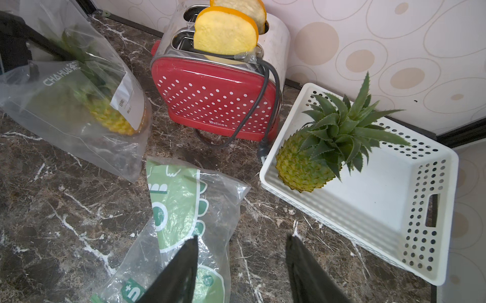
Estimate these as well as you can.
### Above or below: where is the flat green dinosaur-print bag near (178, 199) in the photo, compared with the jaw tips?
above

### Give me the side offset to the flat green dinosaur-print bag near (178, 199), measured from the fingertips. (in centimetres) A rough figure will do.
left by 11 cm

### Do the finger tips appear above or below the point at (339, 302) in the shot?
above

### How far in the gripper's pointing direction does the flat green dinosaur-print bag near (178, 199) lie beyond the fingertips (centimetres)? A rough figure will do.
15 cm

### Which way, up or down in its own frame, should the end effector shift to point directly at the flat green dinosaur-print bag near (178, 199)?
down

